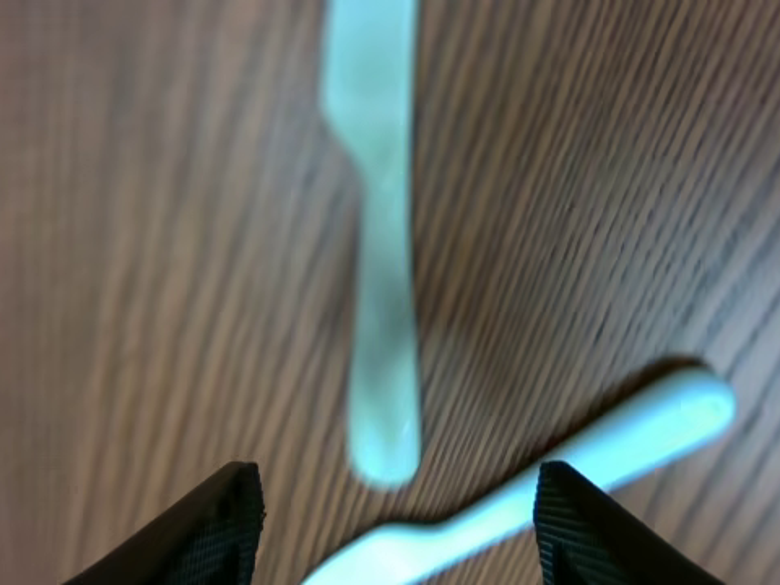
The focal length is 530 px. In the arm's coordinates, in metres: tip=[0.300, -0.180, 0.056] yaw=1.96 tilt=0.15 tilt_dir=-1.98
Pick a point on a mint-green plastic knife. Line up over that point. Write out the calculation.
Mint-green plastic knife: pixel (350, 80)
Going straight down, the gripper lands at: (412, 346)
Offset right in the picture ~ -0.016 m
Offset up in the picture ~ 0.071 m
Picture right, in the arm's axes = (cos(yaw), sin(yaw)) = (cos(1.96), sin(1.96)) = (-0.379, 0.925)
Picture up, in the arm's axes = (-sin(yaw), cos(yaw)) = (-0.925, -0.379)
Move = offset right * picture right + offset up * picture up = -0.016 * (-0.379, 0.925) + 0.071 * (-0.925, -0.379) = (-0.060, -0.042) m
Goal = tip + move = (0.300, -0.180) + (-0.060, -0.042) = (0.240, -0.222) m
Length of the move = sqrt((-0.060)**2 + (-0.042)**2) = 0.073 m
Lined up to begin with (within 0.02 m)? 0.073 >= 0.02, so no
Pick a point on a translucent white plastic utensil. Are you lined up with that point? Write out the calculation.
Translucent white plastic utensil: pixel (671, 420)
Going straight down, the gripper lands at: (412, 346)
Offset right in the picture ~ 0.073 m
Offset up in the picture ~ -0.017 m
Picture right, in the arm's axes = (cos(yaw), sin(yaw)) = (cos(1.96), sin(1.96)) = (-0.379, 0.925)
Picture up, in the arm's axes = (-sin(yaw), cos(yaw)) = (-0.925, -0.379)
Move = offset right * picture right + offset up * picture up = 0.073 * (-0.379, 0.925) + (-0.017) * (-0.925, -0.379) = (-0.012, 0.074) m
Goal = tip + move = (0.300, -0.180) + (-0.012, 0.074) = (0.288, -0.106) m
Length of the move = sqrt((-0.012)**2 + 0.074**2) = 0.075 m
Lined up (within 0.02 m)? 0.075 >= 0.02, so no
